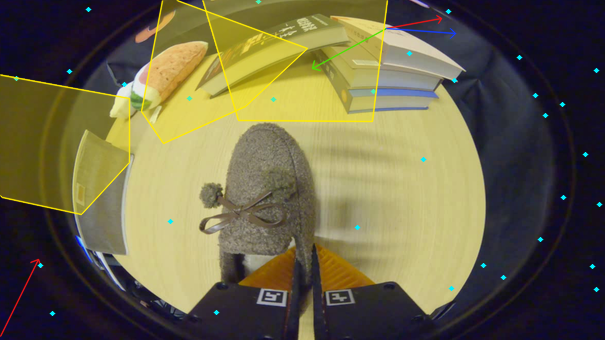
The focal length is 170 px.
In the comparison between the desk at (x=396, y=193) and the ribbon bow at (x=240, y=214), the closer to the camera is the ribbon bow.
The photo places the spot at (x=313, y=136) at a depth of 7.9in.
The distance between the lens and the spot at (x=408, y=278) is 4.9in.
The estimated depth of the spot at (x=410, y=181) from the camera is 6.9in.
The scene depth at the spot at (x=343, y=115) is 8.3in.
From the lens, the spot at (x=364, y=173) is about 7.1in away.
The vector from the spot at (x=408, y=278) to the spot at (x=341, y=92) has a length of 11.8in.
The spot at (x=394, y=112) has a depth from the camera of 8.3in.
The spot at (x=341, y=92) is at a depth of 8.0in.
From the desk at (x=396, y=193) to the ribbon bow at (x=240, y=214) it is 6.6in.
